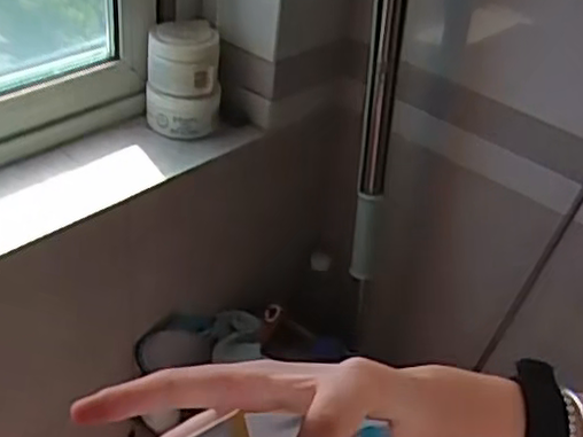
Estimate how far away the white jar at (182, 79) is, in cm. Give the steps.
Opposite edges: (184, 19), (184, 140)
Actual size: about 15.5 cm
Apparent size = 140 - 19 = 121 px
Focal length: about 770 px
Depth = focal length * actual size / apparent size = 770 * 15.5 / 121 = 98.6 cm
